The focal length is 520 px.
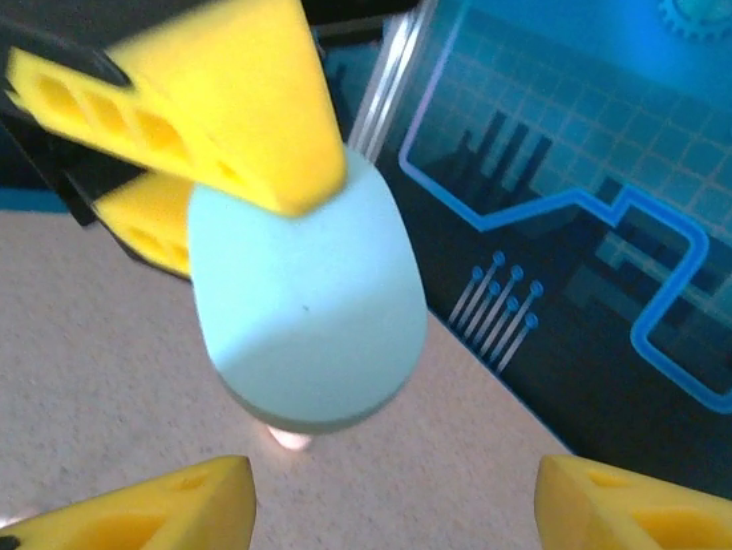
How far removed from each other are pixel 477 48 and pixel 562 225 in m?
0.303

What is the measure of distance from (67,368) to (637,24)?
0.692 metres

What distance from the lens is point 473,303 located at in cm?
77.0

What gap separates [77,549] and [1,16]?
0.084 metres

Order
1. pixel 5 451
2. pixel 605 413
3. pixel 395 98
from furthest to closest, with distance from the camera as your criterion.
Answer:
1. pixel 395 98
2. pixel 605 413
3. pixel 5 451

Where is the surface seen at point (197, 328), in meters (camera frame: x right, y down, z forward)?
(-0.181, 0.058, 0.565)

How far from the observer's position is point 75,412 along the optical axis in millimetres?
423

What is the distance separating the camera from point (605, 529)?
0.063 meters

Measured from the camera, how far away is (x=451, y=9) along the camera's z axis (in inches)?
31.66

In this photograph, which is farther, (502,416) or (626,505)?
(502,416)

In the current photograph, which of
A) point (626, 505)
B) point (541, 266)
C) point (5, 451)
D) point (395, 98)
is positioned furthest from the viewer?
point (395, 98)

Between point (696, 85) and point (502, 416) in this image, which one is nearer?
point (696, 85)

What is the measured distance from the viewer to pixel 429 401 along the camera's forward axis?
601mm

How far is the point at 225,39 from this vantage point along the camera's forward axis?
86 millimetres

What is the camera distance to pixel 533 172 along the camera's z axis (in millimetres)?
692

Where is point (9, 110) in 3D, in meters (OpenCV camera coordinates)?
(-0.076, -0.035, 0.113)

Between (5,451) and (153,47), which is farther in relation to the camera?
(5,451)

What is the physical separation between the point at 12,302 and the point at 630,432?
671 mm

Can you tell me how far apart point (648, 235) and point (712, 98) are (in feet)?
0.501

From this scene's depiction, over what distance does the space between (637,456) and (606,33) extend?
0.502 m

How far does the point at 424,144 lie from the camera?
2.784 ft

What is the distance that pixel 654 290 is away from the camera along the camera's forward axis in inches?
22.49

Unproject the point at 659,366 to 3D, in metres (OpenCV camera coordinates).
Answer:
(0.331, 0.102, 0.567)
